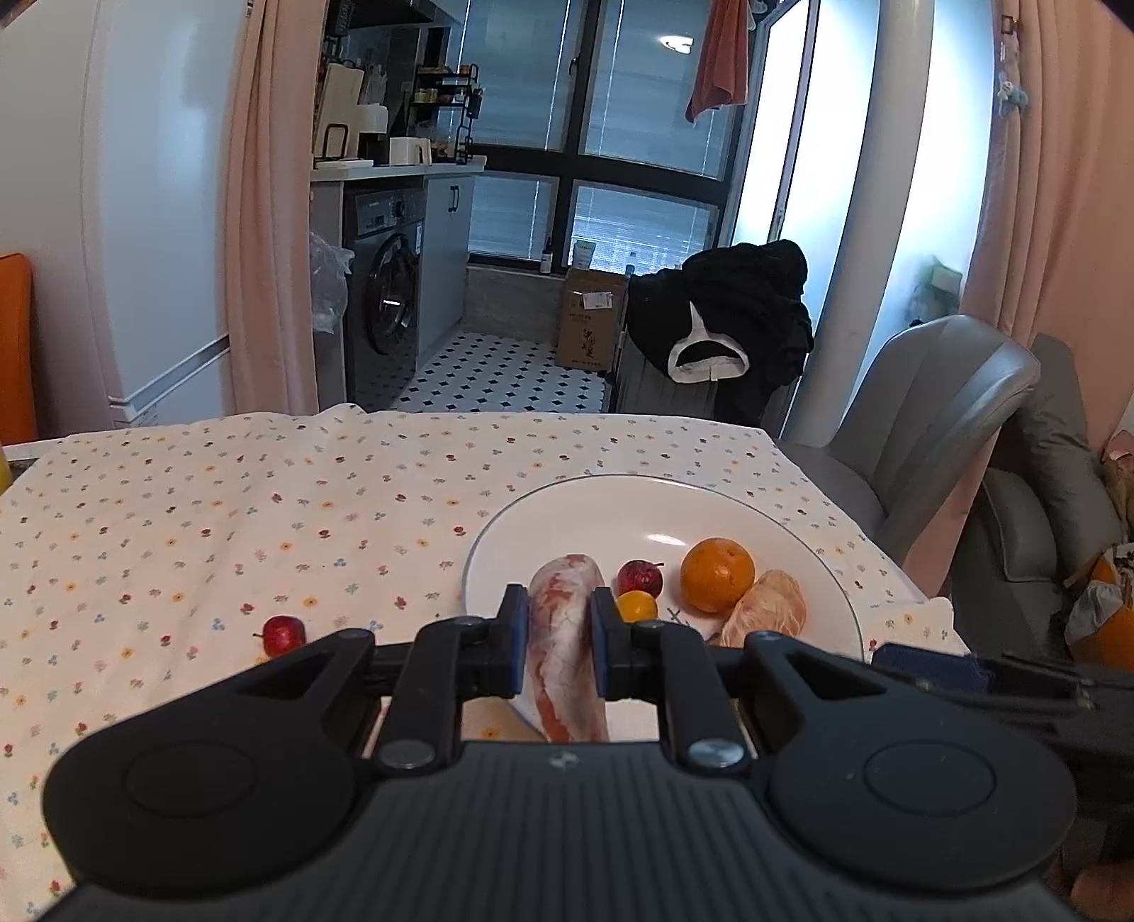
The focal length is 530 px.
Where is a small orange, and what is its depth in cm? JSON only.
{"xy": [718, 571], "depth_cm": 27.0}
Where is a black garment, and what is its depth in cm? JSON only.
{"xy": [745, 289], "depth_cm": 105.7}
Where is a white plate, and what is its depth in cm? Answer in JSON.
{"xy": [616, 520], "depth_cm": 30.6}
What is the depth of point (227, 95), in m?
0.666
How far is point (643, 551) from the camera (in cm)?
30.4
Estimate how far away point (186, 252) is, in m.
0.738
